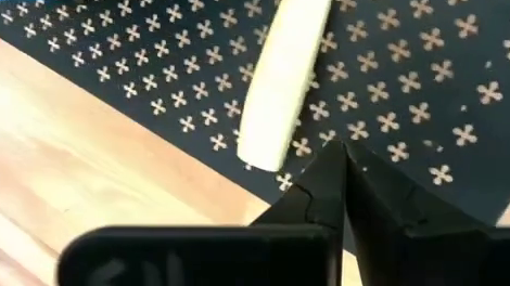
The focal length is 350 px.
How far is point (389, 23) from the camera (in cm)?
12.0
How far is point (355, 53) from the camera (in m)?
0.12
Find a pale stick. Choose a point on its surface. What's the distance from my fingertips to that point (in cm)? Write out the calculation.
Where the fingertips would meet: at (340, 153), depth ≈ 10.9 cm
Pale stick: at (295, 39), depth ≈ 12.1 cm
Ahead = object depth - fingertip depth = 12.1 - 10.9 = 1.2 cm
Right of the fingertips ≈ -1.4 cm
Down from the fingertips ≈ -3.7 cm
Total distance = √(ahead² + right² + down²) = √(1.2² + (-1.4)² + (-3.7)²) = 4.1 cm
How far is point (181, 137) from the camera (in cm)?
15.0
